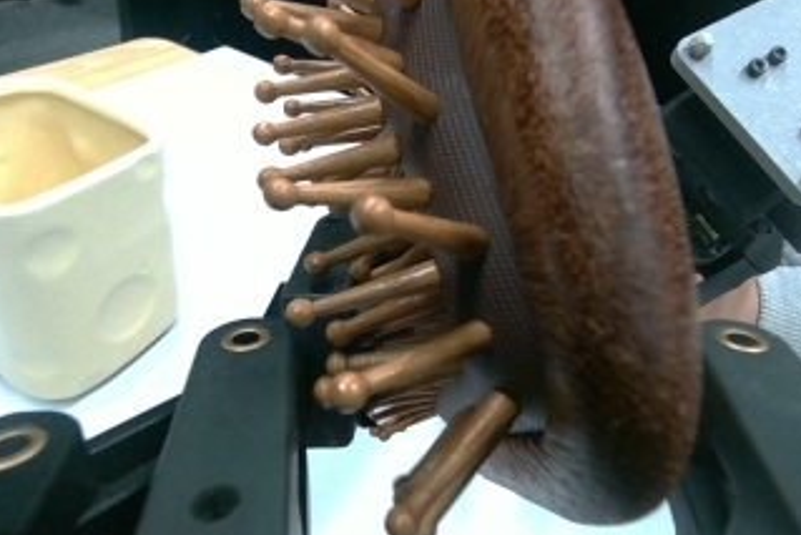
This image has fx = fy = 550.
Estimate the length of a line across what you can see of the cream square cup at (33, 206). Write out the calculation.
Actual size ≈ 13.6 cm
Endpoints: (33, 81), (33, 395)
Size in pixels = 395 - 81 = 314 px
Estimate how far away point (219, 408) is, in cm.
6.5
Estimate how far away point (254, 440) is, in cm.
6.0
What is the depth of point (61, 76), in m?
0.485
